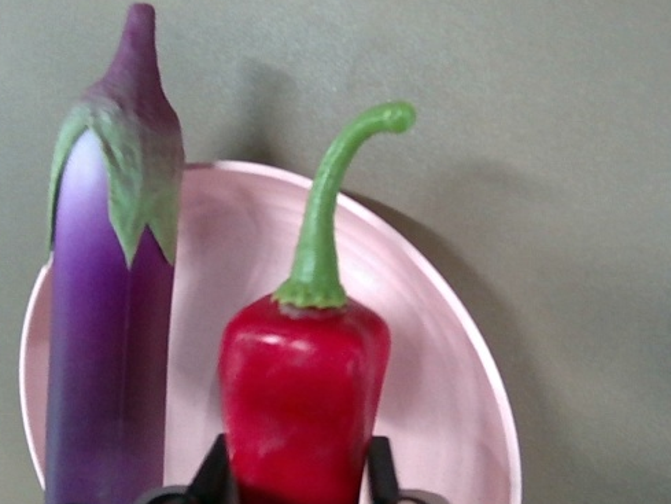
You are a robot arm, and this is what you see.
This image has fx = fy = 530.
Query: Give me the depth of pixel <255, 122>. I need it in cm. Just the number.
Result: 19.4
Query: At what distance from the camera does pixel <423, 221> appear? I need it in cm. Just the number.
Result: 17.6
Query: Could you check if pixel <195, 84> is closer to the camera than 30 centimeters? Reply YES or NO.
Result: YES
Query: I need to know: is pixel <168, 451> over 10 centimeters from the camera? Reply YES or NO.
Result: YES
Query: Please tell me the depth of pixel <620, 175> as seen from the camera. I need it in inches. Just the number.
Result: 6.1
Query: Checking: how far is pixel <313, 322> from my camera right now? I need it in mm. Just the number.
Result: 127
